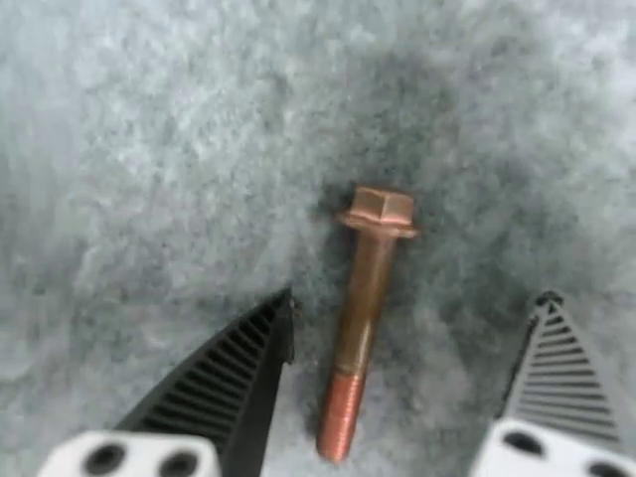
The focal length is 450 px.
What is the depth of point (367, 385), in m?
0.13
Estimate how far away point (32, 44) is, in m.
0.12
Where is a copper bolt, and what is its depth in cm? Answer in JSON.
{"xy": [364, 319], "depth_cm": 11.7}
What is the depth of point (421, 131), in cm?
11.5
